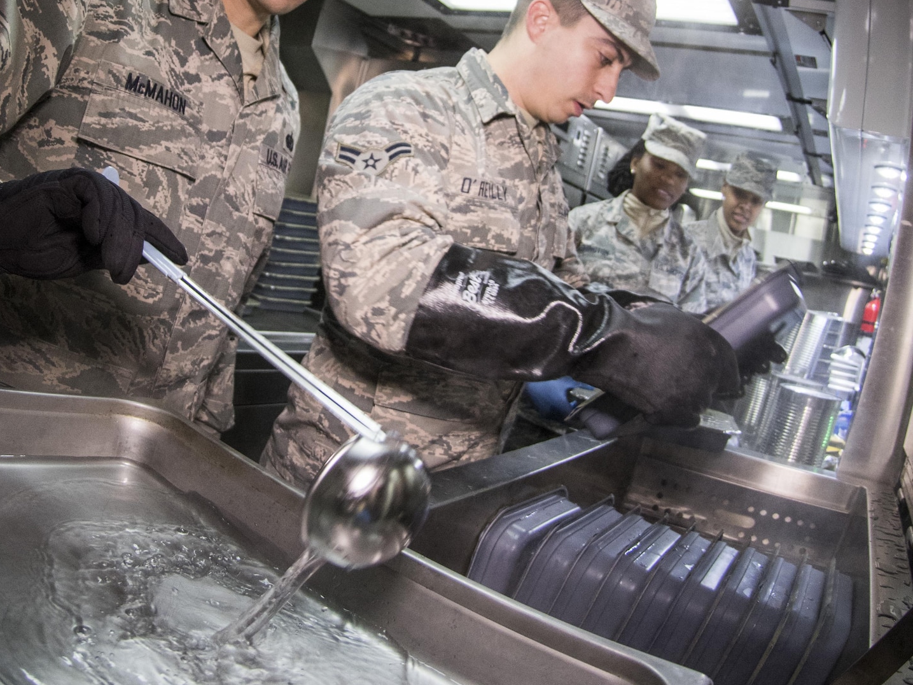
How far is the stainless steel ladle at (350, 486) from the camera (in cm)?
78.5
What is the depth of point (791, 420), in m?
2.201
